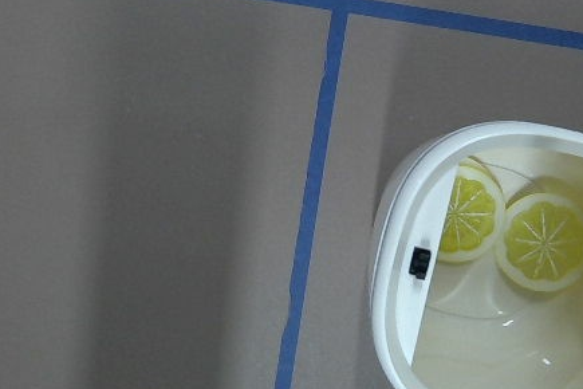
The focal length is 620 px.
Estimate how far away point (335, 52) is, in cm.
38.1
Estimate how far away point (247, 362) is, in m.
0.391
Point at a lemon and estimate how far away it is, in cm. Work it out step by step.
Pixel: (547, 244)
Edge pixels: (534, 290), (561, 196)
Apparent size = sqrt((561 - 534)^2 + (290 - 196)^2) = 98 px
True size: about 5.9 cm
Distance from the camera = focal length * true size / apparent size = 620 * 5.9 / 98 = 37.3 cm
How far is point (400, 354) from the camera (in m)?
0.256
